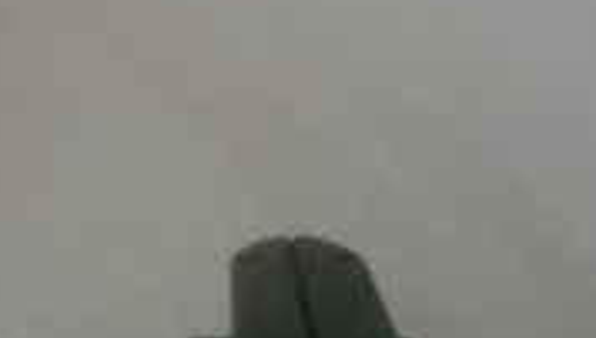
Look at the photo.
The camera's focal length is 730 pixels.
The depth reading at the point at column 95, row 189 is 17.3cm.
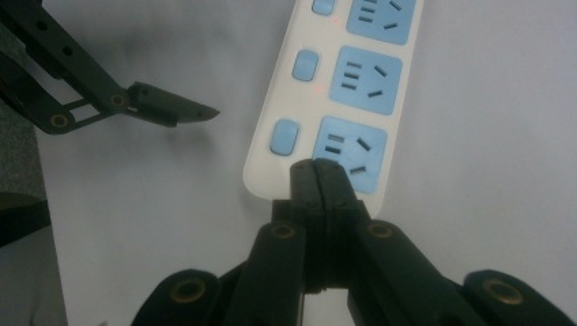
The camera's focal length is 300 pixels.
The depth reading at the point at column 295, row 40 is 16.3cm.
